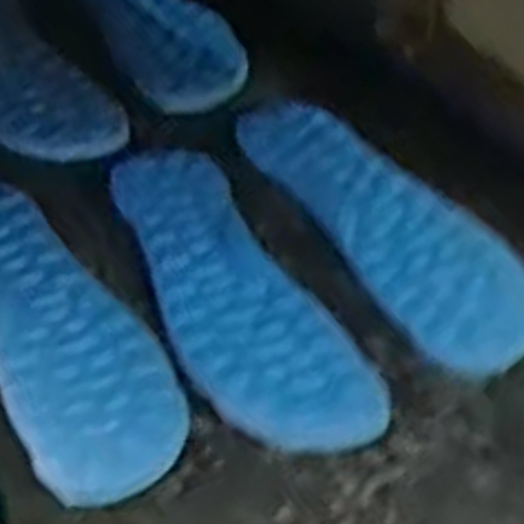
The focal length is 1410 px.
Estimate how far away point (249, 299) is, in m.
0.75
